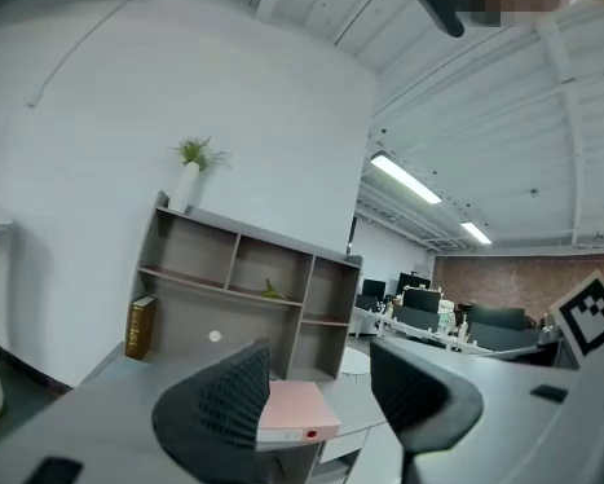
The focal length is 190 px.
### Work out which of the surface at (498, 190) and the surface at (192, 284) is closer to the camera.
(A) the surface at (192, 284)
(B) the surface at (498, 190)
A

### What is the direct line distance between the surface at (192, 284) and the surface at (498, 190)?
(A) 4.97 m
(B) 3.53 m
B

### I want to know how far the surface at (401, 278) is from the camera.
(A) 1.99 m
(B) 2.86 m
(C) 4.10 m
C

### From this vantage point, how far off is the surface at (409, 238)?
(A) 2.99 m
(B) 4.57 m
B

